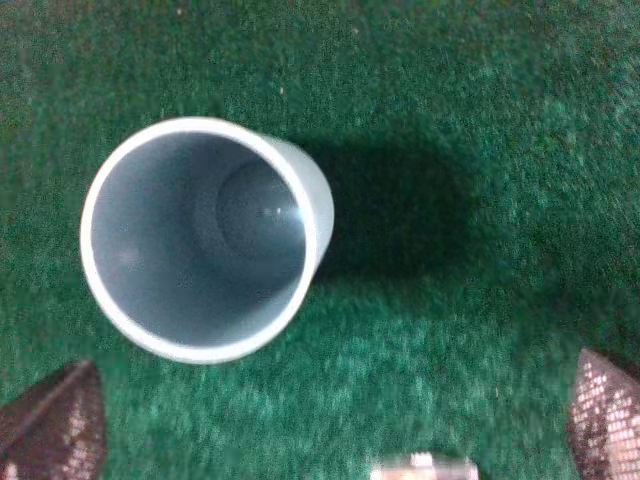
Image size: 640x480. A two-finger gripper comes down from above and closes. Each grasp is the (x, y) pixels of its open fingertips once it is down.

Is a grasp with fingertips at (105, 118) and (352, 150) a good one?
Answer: Yes

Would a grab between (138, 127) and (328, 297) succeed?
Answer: Yes

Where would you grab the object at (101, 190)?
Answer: [[159, 115], [274, 346]]

